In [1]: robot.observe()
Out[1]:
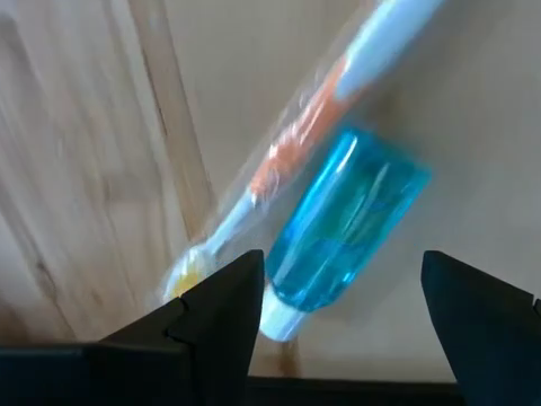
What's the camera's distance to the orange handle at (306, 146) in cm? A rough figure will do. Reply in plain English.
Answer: From where the picture was taken, the orange handle at (306, 146) is about 14 cm away.
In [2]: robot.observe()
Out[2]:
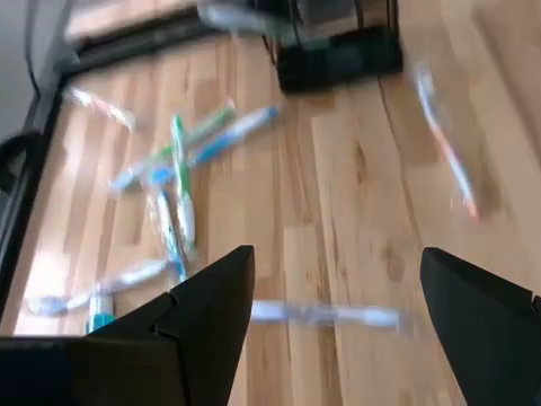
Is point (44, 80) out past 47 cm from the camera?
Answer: yes
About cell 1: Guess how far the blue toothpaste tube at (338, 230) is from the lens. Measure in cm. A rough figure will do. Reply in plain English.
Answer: The camera sees the blue toothpaste tube at (338, 230) at a depth of 14 cm.
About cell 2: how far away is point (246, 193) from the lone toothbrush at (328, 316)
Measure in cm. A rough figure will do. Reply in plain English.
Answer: distance from the lone toothbrush at (328, 316) to point (246, 193) is roughly 17 cm
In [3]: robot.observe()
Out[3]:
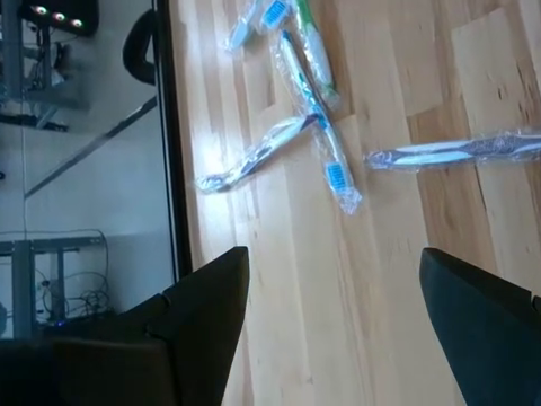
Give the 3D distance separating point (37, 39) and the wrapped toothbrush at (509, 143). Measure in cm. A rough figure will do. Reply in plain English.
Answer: A straight line from point (37, 39) to the wrapped toothbrush at (509, 143) would be 380 cm long.
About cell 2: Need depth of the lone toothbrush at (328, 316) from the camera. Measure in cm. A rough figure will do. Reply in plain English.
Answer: The image puts the lone toothbrush at (328, 316) at a depth of 34 cm.
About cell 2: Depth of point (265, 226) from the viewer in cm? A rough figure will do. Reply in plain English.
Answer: Along the camera's viewing axis, point (265, 226) is 41 cm out.
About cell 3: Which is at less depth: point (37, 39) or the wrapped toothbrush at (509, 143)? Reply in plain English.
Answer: Of point (37, 39) and the wrapped toothbrush at (509, 143), the one in front from the camera's view is the wrapped toothbrush at (509, 143).
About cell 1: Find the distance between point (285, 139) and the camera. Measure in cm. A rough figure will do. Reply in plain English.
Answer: From where the picture was taken, point (285, 139) is about 14 cm away.
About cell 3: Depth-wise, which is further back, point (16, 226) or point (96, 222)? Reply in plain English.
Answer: Between point (16, 226) and point (96, 222), the one lying at greater depth is point (16, 226).
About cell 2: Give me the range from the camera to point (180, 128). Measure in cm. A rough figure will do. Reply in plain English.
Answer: The camera's distance to point (180, 128) comes out to 49 cm.
